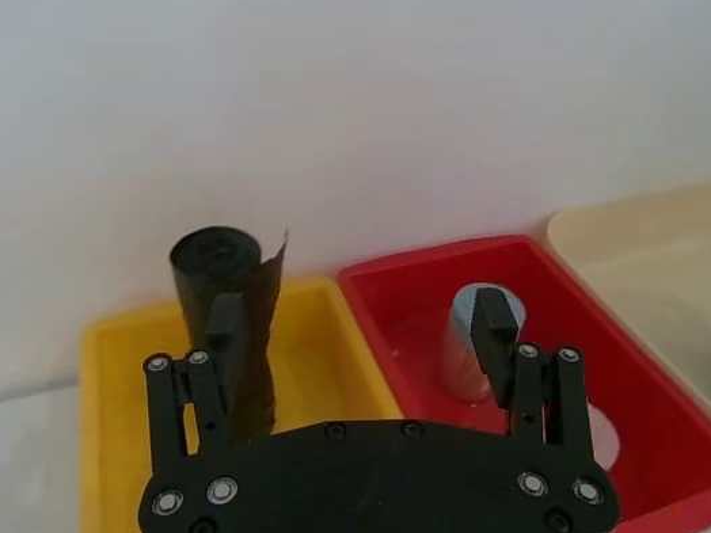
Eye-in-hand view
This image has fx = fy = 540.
Query: Which has more distance from the camera: pixel (451, 284) or pixel (52, 449)?
Result: pixel (451, 284)
Query: I'd like the distance from the camera to pixel (15, 257). (Unit: centimeters)
Result: 33.2
Query: For this image, is the camera closer to pixel (45, 478) or not, when compared with pixel (616, 449)? Yes or no?
Result: No.
Query: Need depth of pixel (137, 247) from the camera. (Unit: centimeters)
Result: 35.7
Query: 60 cm — is pixel (305, 225) closer than that to the camera? Yes or no?
Result: Yes.
Query: Judging from the image, how far is pixel (305, 225) from pixel (616, 449) (centimeters)?
Result: 24.4
